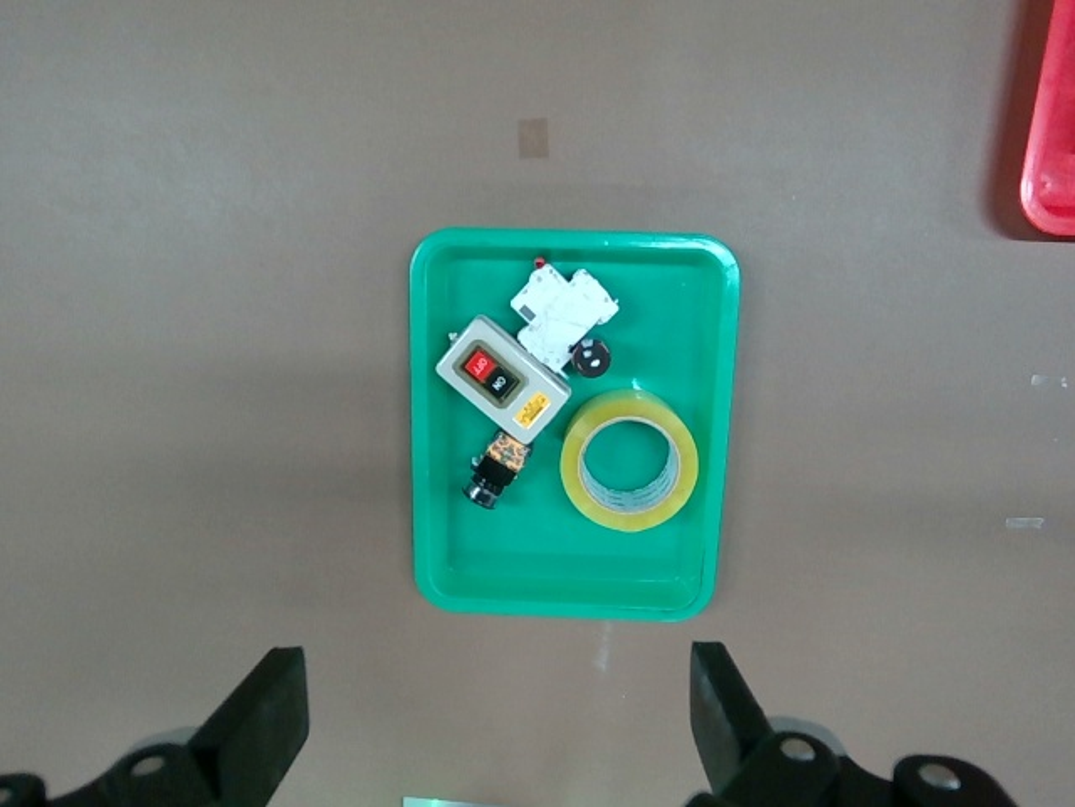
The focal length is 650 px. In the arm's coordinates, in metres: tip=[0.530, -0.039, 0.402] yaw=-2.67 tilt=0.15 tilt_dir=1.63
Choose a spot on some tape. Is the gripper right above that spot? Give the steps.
Tape: pixel (629, 511)
Where the gripper would land: (556, 387)
Error right in the image ≈ 0.058 m
Error up in the image ≈ -0.105 m
Image right, in the arm's axes = (cos(yaw), sin(yaw)) = (cos(-2.67), sin(-2.67)) = (-0.891, -0.454)
Image up, in the arm's axes = (-sin(yaw), cos(yaw)) = (0.454, -0.891)
Move = error right · image right + error up · image up = 0.058 · (-0.891, -0.454) + (-0.105) · (0.454, -0.891) = (-0.099, 0.067) m
Goal = tip + move = (0.530, -0.039) + (-0.099, 0.067) = (0.431, 0.028) m
Distance to move = √((-0.099)² + 0.067²) = 0.120 m
Lined up (within 0.02 m)? 0.120 ≥ 0.02, so no
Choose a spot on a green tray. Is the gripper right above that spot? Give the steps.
Green tray: pixel (531, 555)
Where the gripper would land: (556, 387)
Error right in the image ≈ -0.027 m
Error up in the image ≈ -0.165 m
Image right, in the arm's axes = (cos(yaw), sin(yaw)) = (cos(-2.67), sin(-2.67)) = (-0.891, -0.454)
Image up, in the arm's axes = (-sin(yaw), cos(yaw)) = (0.454, -0.891)
Move = error right · image right + error up · image up = -0.027 · (-0.891, -0.454) + (-0.165) · (0.454, -0.891) = (-0.051, 0.159) m
Goal = tip + move = (0.530, -0.039) + (-0.051, 0.159) = (0.479, 0.120) m
Distance to move = √((-0.051)² + 0.159²) = 0.167 m
Lined up (within 0.02 m)? 0.167 ≥ 0.02, so no
